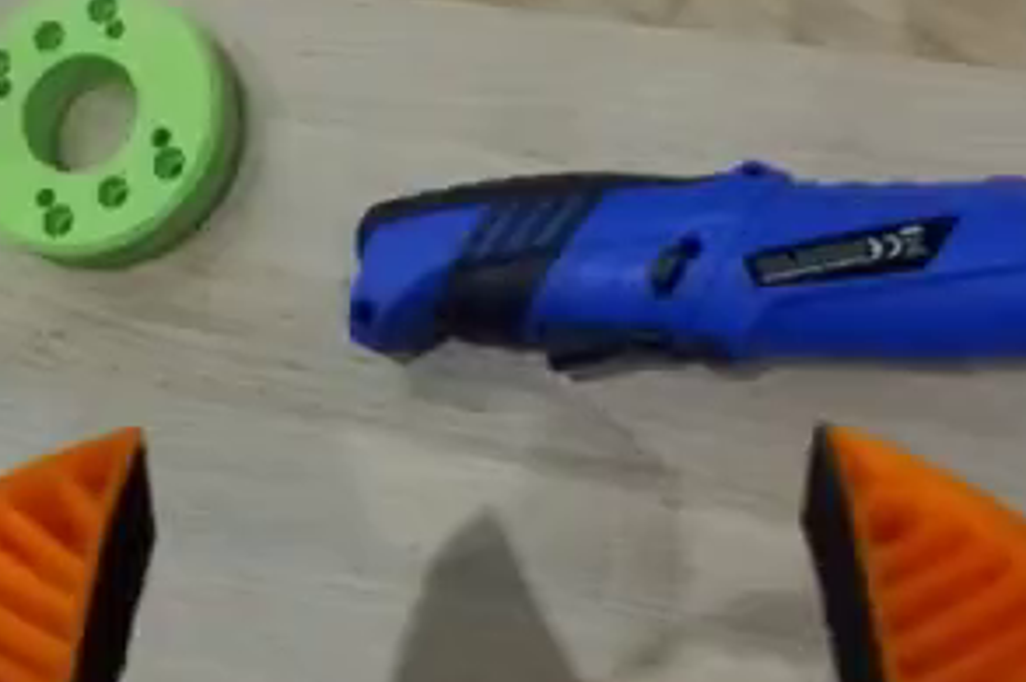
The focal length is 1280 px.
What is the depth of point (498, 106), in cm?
38.5
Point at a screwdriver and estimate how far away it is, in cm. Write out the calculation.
Location: (751, 264)
Endpoints: (795, 182), (799, 360)
Size in pixels = √((799 − 795)² + (360 − 182)²) = 178 px
Physical size ≈ 4.6 cm
Distance = focal length × physical size ÷ size in pixels = 1280 × 4.6 ÷ 178 = 33.1 cm
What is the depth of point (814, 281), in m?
0.317
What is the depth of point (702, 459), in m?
0.356
